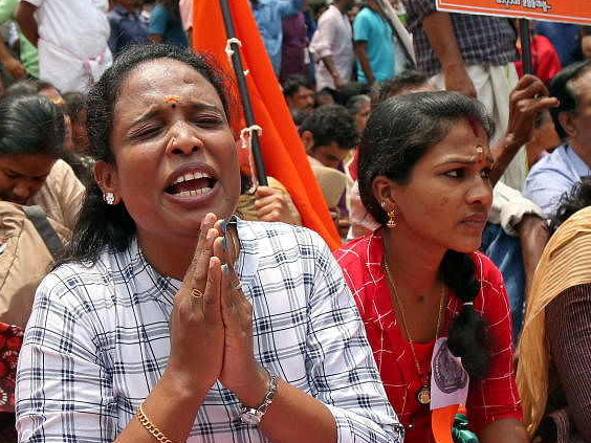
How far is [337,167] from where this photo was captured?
21.0 ft

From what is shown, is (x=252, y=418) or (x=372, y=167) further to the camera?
(x=372, y=167)

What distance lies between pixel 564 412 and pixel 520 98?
45.3 inches

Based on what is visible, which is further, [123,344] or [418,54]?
[418,54]

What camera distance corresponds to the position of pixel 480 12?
3.37 metres

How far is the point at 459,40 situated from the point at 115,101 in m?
2.66

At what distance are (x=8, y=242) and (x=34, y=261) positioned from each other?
4.8 inches

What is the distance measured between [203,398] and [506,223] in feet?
7.42

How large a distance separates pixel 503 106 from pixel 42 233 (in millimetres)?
2275

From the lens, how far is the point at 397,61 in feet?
23.8

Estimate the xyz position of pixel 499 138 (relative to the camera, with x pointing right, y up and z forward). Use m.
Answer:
(0.93, 0.38, 4.27)

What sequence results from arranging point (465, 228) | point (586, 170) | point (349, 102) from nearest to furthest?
point (465, 228)
point (586, 170)
point (349, 102)

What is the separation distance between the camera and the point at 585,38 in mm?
7208

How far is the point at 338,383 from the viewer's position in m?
1.84

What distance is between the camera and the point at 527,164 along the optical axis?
16.7 ft

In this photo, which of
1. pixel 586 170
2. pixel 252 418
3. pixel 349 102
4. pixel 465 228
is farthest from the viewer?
pixel 349 102

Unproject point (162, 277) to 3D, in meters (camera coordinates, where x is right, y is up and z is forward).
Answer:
(-0.27, -0.11, 1.84)

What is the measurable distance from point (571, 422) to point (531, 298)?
0.38 meters

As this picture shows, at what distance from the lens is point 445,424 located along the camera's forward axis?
2.34 meters

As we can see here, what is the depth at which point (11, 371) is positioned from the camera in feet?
8.87

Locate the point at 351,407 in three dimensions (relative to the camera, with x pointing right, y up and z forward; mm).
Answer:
(110, -372, 1829)

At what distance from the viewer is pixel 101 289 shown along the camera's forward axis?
5.81 ft

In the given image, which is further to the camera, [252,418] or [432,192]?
[432,192]
